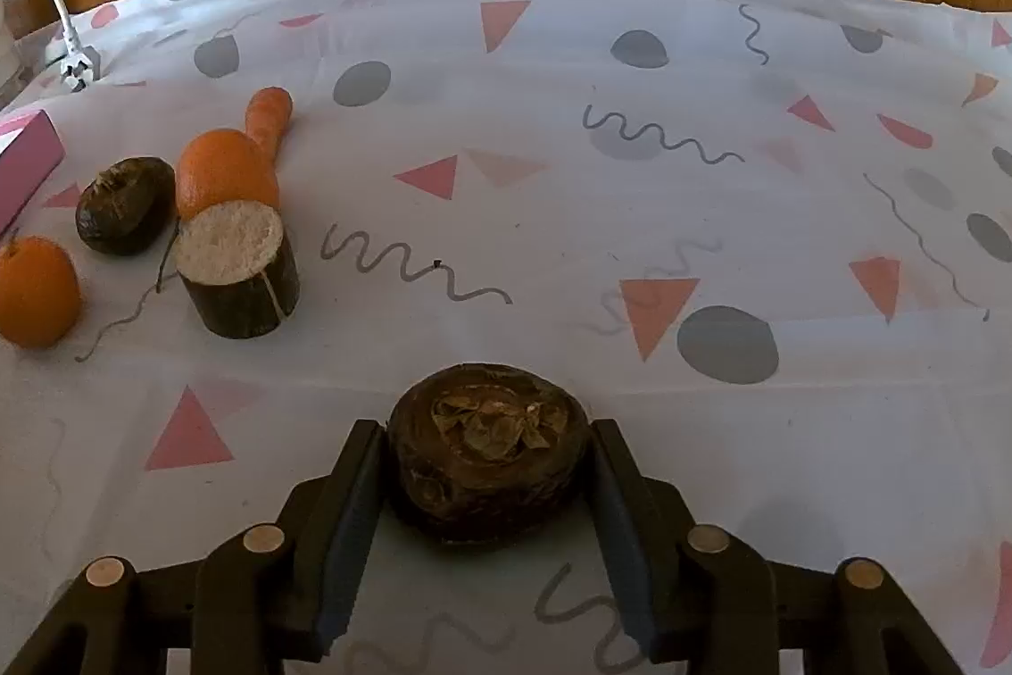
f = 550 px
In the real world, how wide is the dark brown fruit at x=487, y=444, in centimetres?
Approximately 3.8 cm
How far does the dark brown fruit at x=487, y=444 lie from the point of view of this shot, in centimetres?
Approximately 10.5 cm
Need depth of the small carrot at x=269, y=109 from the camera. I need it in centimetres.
Approximately 22.1 cm
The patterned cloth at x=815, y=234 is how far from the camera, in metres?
Approximately 0.169 m
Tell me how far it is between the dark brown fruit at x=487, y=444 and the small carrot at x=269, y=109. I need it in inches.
Approximately 7.3 in
